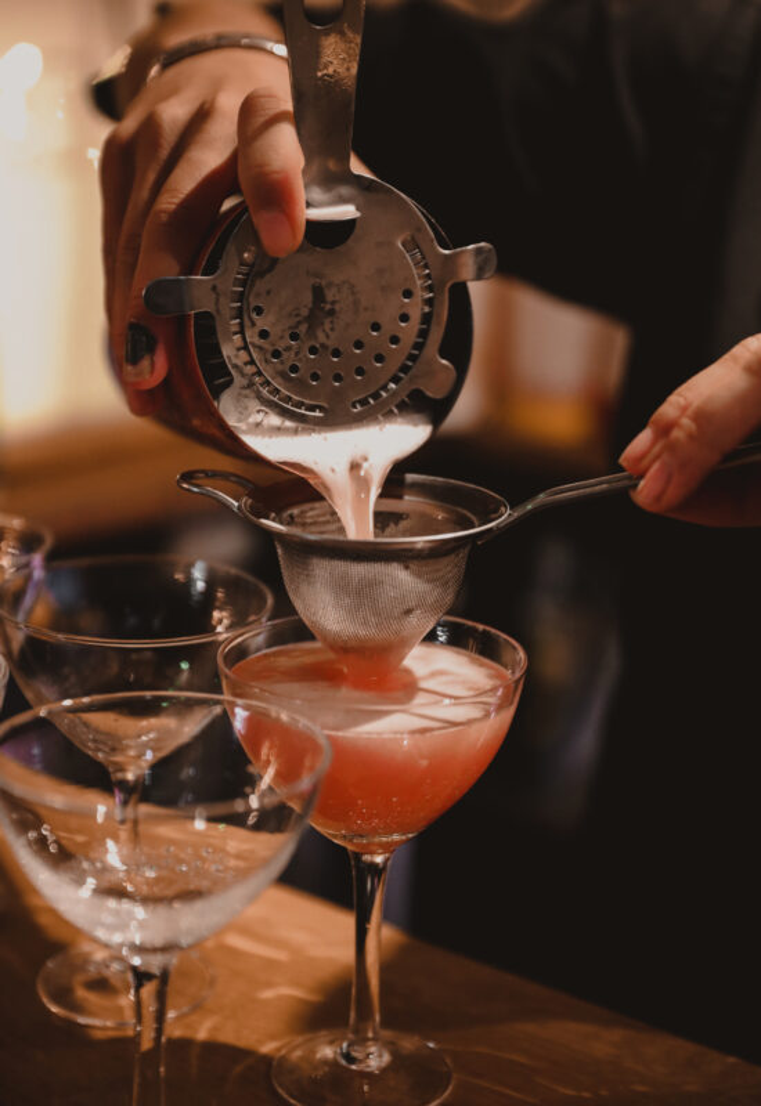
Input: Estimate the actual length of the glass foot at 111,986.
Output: Measured end to end, the glass foot at 111,986 is approximately 0.059 metres.
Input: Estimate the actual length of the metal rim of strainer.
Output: Measured end to end, the metal rim of strainer is approximately 0.104 metres.
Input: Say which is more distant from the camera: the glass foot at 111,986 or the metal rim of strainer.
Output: Between the glass foot at 111,986 and the metal rim of strainer, the one lying at greater depth is the glass foot.
